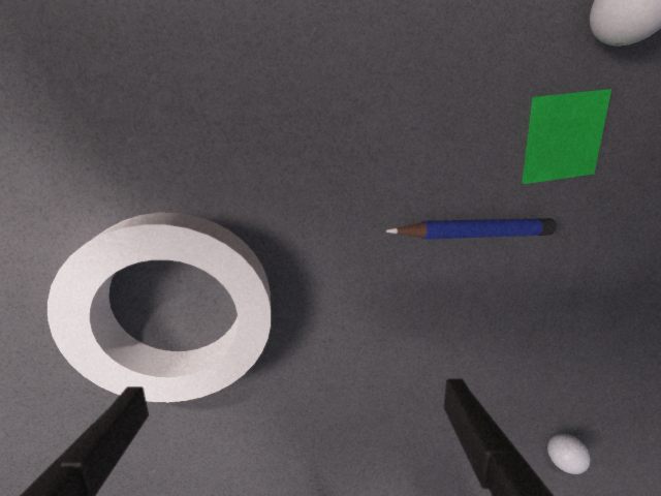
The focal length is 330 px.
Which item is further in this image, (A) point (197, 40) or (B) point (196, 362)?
(B) point (196, 362)

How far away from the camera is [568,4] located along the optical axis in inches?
7.32

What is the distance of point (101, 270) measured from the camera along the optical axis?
16.5 cm

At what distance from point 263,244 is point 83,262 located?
0.09 metres

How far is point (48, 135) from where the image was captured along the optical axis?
0.529ft

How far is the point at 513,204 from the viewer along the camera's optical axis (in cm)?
22.6

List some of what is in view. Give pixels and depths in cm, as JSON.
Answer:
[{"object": "marker", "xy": [478, 228], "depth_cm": 21.3}, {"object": "ball", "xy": [568, 454], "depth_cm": 30.4}, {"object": "tile", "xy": [565, 135], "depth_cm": 21.1}]

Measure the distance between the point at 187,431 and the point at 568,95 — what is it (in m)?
0.34

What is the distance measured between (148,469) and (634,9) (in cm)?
41.5

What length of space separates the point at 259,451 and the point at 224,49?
0.28 m

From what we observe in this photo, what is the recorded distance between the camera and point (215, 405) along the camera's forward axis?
0.24 m

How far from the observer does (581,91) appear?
0.21 meters

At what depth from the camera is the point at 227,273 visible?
0.586 ft

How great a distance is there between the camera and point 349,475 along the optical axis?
11.53 inches

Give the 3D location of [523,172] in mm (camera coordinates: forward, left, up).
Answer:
(218, -129, 51)

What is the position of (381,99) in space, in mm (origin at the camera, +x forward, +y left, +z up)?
(185, -29, 84)

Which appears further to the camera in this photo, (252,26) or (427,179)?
(427,179)

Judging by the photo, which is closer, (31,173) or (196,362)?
(31,173)
